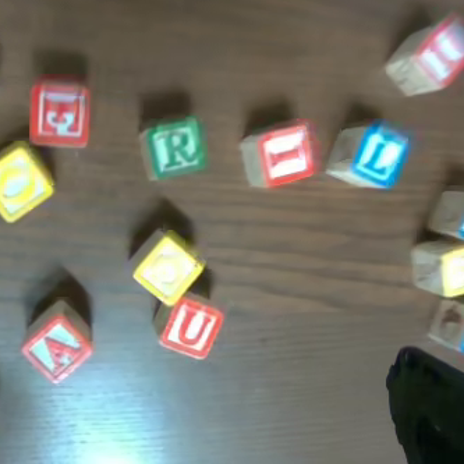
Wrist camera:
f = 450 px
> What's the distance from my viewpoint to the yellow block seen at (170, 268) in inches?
10.2 inches
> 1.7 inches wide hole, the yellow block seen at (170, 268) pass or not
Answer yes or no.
yes
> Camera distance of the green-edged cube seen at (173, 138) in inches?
9.9 inches
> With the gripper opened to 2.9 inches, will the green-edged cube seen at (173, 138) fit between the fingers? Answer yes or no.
yes
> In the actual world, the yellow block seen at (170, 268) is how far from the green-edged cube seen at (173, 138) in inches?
2.9 inches
